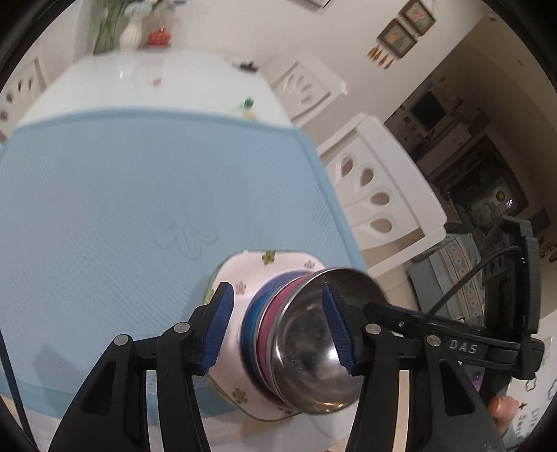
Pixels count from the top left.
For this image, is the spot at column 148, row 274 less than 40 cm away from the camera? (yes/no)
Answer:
yes
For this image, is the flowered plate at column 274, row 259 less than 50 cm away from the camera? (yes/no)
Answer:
yes
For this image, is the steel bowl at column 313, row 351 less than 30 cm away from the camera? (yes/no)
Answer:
yes
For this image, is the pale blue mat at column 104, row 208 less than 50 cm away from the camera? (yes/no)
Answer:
yes
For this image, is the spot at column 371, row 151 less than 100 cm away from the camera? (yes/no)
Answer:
yes
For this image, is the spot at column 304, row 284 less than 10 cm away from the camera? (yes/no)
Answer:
no
